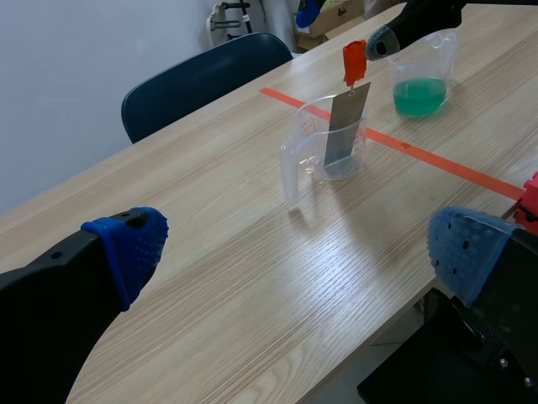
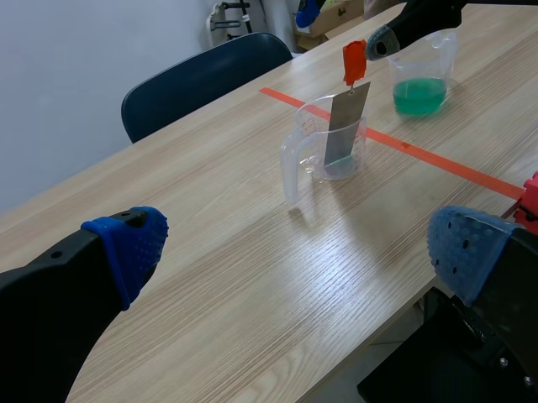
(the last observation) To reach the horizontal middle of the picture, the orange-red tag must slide left.
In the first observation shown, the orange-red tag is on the right.
